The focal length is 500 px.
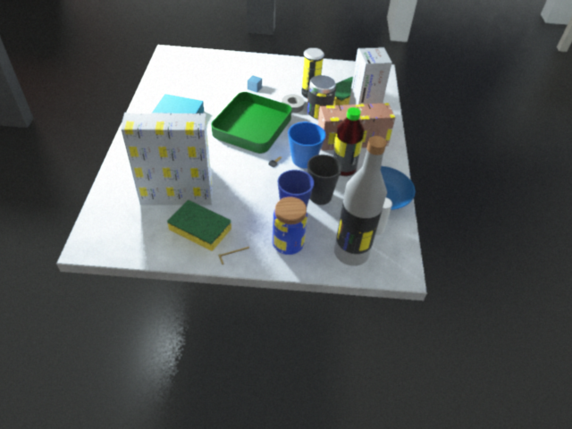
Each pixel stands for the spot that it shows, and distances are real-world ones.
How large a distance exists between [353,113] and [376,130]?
0.167m

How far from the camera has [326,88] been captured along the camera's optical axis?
1.281 m

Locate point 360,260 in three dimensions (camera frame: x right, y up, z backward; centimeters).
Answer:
(15.3, -9.4, -102.1)

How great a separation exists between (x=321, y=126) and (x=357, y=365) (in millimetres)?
853

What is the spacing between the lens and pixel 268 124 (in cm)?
132.3

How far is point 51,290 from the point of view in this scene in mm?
1811

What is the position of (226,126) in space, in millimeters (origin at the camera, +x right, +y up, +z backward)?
(-156, 231, -1310)

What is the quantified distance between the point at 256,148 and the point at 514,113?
1959mm

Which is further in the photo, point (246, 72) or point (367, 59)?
point (246, 72)

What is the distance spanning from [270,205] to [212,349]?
0.757 m

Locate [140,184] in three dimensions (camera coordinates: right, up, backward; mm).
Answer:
(-309, 64, -1069)

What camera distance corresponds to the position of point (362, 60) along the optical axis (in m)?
1.213

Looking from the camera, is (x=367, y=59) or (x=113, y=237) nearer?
(x=113, y=237)

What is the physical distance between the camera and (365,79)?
4.027ft

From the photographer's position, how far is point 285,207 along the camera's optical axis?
3.212ft

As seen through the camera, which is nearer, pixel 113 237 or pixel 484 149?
pixel 113 237

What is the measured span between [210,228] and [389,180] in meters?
0.448

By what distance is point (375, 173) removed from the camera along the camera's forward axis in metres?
0.867

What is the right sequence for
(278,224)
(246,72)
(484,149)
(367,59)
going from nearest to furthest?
(278,224)
(367,59)
(246,72)
(484,149)

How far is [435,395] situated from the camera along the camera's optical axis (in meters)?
1.609

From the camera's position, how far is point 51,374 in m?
1.605

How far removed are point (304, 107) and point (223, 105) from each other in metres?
0.222

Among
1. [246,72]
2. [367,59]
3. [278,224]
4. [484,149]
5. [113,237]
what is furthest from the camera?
[484,149]
